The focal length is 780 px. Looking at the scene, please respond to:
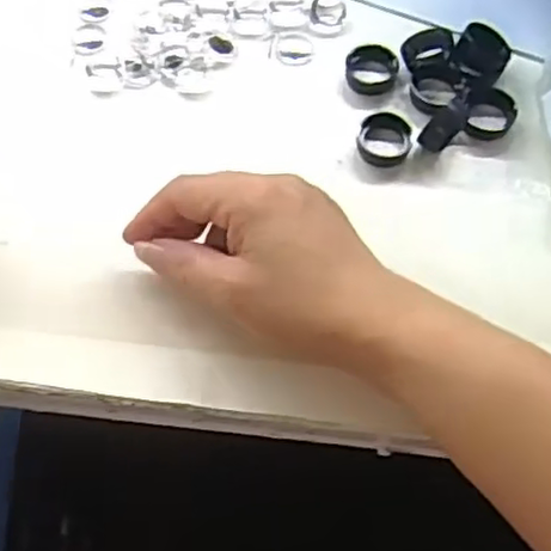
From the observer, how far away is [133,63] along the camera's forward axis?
42.7cm

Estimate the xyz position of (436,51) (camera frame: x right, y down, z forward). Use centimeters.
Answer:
(8.7, -12.1, 42.0)

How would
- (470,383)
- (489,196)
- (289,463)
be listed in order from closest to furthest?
(470,383)
(489,196)
(289,463)

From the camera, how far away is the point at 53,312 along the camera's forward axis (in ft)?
1.20

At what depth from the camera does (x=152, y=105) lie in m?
0.42

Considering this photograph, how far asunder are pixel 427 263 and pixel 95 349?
16.5 centimetres

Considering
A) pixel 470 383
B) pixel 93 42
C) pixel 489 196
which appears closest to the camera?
pixel 470 383

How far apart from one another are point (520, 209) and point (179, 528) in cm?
54.0

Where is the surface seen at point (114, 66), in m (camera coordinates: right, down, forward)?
(-0.090, -0.116, 0.425)

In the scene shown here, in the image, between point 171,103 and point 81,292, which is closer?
point 81,292

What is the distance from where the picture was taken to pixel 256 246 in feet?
1.05

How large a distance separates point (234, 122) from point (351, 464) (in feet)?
1.35

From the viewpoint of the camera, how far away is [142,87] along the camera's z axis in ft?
1.40

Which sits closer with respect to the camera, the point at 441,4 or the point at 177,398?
the point at 177,398

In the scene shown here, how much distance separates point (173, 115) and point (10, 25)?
122 millimetres

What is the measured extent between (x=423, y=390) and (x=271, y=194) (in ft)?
0.32

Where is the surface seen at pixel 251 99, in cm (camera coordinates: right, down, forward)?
(-1.3, -9.6, 42.1)

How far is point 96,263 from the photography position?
374 mm

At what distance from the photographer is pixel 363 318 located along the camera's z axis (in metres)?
0.31

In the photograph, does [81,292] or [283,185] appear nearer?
[283,185]

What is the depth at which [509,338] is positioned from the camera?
0.32m

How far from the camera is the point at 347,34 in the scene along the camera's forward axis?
445 millimetres

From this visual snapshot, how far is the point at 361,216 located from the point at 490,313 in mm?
78
